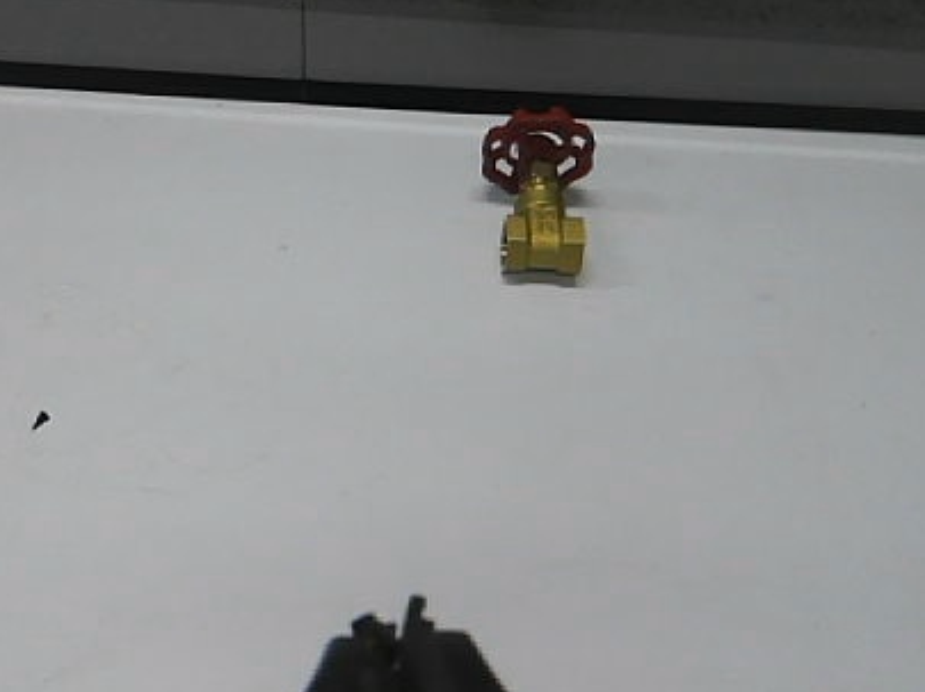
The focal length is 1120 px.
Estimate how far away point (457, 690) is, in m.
0.106
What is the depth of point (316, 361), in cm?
45.2
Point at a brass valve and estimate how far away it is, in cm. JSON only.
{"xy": [535, 154], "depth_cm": 50.7}
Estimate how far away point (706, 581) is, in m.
0.389
